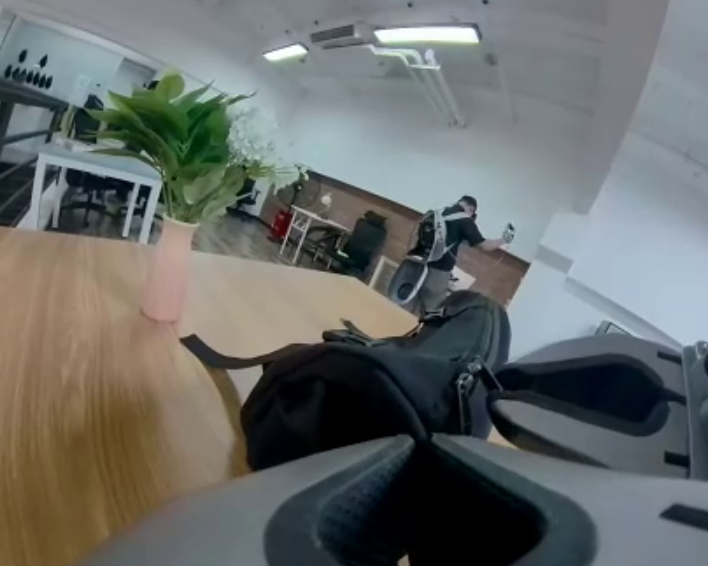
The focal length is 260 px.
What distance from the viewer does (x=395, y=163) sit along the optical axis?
365.9 centimetres

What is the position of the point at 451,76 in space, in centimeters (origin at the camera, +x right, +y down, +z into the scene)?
(106.9, -263.8, 275.0)

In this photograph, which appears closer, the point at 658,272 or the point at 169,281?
the point at 169,281

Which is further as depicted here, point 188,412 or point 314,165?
point 314,165

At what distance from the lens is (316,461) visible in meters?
0.081

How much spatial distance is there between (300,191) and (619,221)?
186.13 inches

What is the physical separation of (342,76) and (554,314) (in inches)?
191.36

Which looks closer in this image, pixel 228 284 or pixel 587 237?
pixel 228 284

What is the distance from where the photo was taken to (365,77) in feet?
12.433

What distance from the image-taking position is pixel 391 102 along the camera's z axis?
12.419 feet

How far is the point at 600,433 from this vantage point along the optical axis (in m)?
0.069

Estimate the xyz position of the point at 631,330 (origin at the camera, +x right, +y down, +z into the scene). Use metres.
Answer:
(2.775, 0.426, 1.733)

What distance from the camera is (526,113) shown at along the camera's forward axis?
256.4 centimetres

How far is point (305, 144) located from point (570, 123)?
168.45 inches

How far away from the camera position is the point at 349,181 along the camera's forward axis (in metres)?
4.109

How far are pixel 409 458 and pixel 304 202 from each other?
489.1 cm

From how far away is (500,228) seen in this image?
9.057 feet

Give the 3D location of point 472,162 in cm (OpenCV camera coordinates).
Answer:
(143.0, -158.1, 300.8)

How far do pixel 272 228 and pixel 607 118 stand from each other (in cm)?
470.4

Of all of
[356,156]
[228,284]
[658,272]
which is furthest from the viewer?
[356,156]

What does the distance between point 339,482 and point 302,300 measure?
535mm

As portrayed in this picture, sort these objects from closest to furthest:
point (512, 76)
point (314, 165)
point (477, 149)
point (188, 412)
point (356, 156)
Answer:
1. point (188, 412)
2. point (512, 76)
3. point (477, 149)
4. point (356, 156)
5. point (314, 165)

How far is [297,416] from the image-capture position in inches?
5.56
